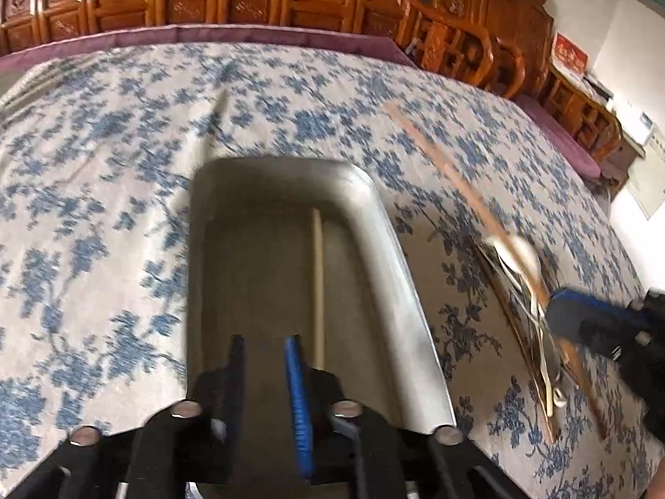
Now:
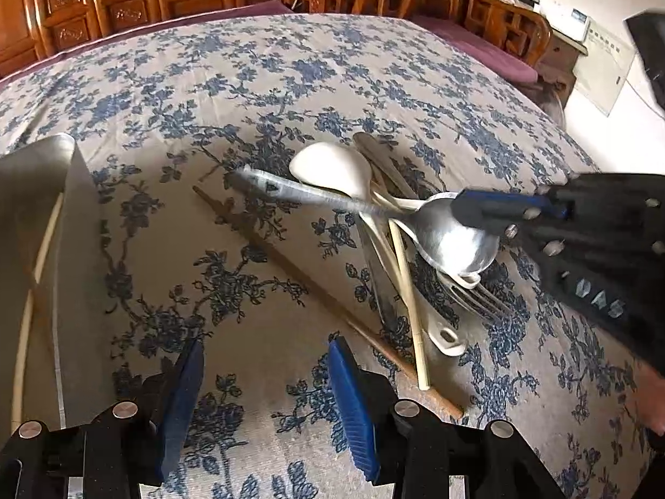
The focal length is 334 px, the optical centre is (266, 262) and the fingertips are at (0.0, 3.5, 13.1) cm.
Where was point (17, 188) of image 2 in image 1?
[255, 188]
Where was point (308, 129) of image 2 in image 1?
[485, 215]
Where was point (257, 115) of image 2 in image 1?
[449, 189]
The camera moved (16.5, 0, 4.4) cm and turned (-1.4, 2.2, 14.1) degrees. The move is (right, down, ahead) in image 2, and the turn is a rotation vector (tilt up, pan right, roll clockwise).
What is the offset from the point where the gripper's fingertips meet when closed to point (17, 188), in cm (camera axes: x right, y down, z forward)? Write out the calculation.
Match in image 1: (255, 188)
Lens distortion: too large to triangulate
Depth by eye ≈ 19.2 cm
Right of the camera ≈ -18.6 cm
Down from the camera ≈ -5.5 cm
From the fingertips = (right, down, depth) − fingertips = (-18.6, -5.5, 19.2) − (0.0, 3.5, 13.1) = (-18.6, -9.0, 6.1) cm
Is that point where the fingertips would close? no
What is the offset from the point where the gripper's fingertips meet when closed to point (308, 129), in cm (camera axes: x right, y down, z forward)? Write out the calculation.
Match in image 1: (485, 215)
Lens distortion: too large to triangulate
Depth by eye ≈ 25.9 cm
Right of the camera ≈ 3.5 cm
Down from the camera ≈ -11.0 cm
From the fingertips = (right, down, depth) − fingertips = (3.5, -11.0, 25.9) − (0.0, 3.5, 13.1) = (3.5, -14.5, 12.8) cm
Is that point where the fingertips would close? no
